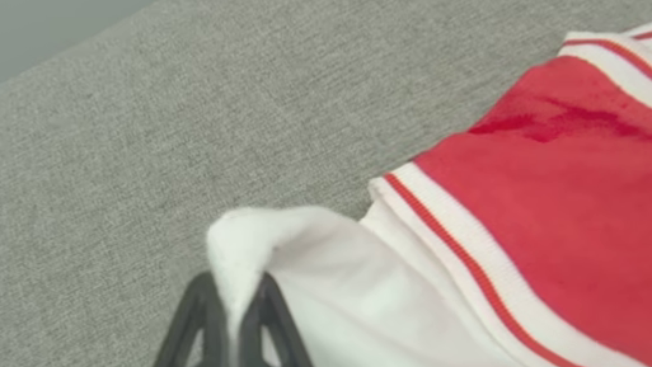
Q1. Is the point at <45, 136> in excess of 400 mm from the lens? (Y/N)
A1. N

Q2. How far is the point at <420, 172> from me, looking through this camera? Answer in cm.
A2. 19.0

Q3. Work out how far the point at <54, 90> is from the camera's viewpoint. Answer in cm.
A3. 25.2

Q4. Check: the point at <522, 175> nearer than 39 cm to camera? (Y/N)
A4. Y

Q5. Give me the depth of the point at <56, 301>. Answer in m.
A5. 0.188

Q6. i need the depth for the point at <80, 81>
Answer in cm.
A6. 25.1

